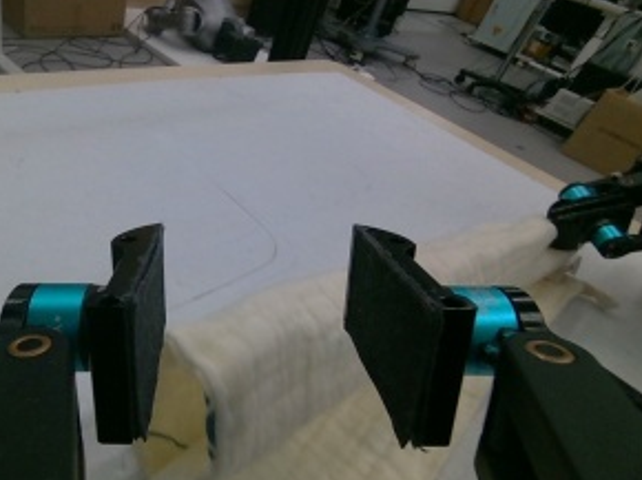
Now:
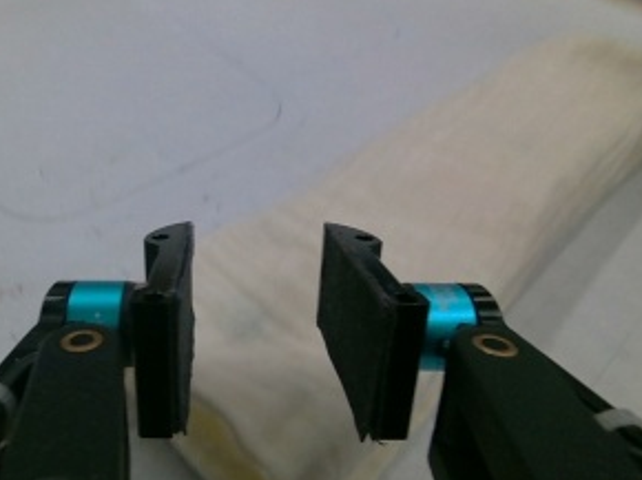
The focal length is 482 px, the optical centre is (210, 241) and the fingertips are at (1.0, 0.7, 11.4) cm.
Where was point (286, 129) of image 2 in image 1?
[281, 267]
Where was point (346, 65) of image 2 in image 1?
[328, 212]
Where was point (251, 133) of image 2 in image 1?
[252, 269]
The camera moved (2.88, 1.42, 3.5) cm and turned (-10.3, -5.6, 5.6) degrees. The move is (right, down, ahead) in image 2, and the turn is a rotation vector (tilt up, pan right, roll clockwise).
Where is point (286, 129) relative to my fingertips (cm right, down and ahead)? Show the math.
In image 1: (281, 267)
Lens distortion: small
Without the rotation = (281, 267) rotated by (10.3, 5.6, -5.6) degrees = (329, 170)
Disparity in x = 329 - 286 = 43 px
Pixels from centre = 329 - 210 = 119 px
Depth = (focal length * move right - pixels from centre * move ahead) / disparity = (482 * 2.88 - 119 * 3.5) / 43 = (1388.16 - 416.5) / 43 = 971.66 / 43 = 22.6 cm
Right of the camera = (x - centre x) * depth / focal length = (286 - 210) * 22.6 / 482 = 3.6 cm
Down from the camera = (y - centre y) * depth / focal length = (129 - 241) * 22.6 / 482 = -5.3 cm
From the fingertips = (right, down, depth) - fingertips = (3.6, -5.3, 22.6) - (1.0, 0.7, 11.4) = (2.6, -6.0, 11.2) cm
Between the fingers? no
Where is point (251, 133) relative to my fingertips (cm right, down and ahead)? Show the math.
In image 1: (252, 269)
Lens distortion: small
Without the rotation = (252, 269) rotated by (10.3, 5.6, -5.6) degrees = (299, 175)
Disparity in x = 299 - 251 = 48 px
Pixels from centre = 299 - 210 = 89 px
Depth = (focal length * move right - pixels from centre * move ahead) / disparity = (482 * 2.88 - 89 * 3.5) / 48 = (1388.16 - 311.5) / 48 = 1076.66 / 48 = 22.4 cm
Right of the camera = (x - centre x) * depth / focal length = (251 - 210) * 22.4 / 482 = 1.9 cm
Down from the camera = (y - centre y) * depth / focal length = (133 - 241) * 22.4 / 482 = -5.0 cm
From the fingertips = (right, down, depth) - fingertips = (1.9, -5.0, 22.4) - (1.0, 0.7, 11.4) = (0.9, -5.7, 11.0) cm
Between the fingers? no
